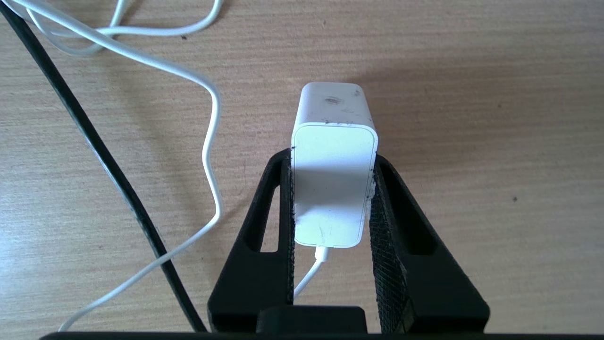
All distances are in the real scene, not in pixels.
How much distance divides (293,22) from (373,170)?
0.303 ft

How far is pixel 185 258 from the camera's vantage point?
16.6 centimetres

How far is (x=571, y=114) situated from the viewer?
18.3 centimetres

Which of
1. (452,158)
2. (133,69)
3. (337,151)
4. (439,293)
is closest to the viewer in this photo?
(439,293)

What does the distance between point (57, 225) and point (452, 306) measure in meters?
0.188

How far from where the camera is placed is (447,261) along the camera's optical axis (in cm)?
7.8

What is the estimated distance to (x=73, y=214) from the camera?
160mm

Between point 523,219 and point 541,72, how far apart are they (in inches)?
3.46

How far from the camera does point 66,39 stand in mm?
145

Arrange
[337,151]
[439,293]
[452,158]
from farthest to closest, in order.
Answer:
[452,158] → [337,151] → [439,293]

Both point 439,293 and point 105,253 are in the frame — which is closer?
point 439,293

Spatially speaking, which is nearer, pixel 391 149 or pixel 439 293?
pixel 439 293

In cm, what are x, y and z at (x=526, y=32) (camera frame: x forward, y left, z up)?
(17.1, -12.7, 8.0)

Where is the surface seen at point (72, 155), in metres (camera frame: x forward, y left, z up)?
(0.153, 0.116, 0.010)

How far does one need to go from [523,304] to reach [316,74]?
0.195 metres

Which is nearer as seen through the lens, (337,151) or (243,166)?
(337,151)

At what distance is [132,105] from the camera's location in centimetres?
15.3

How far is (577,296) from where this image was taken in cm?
20.1

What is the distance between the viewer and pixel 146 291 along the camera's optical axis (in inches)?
6.72

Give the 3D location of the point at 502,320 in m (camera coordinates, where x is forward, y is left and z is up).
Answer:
(0.196, -0.129, -0.094)

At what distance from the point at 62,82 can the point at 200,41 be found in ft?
0.211

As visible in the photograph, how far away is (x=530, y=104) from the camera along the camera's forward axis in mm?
178

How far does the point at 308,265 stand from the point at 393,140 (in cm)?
8.5
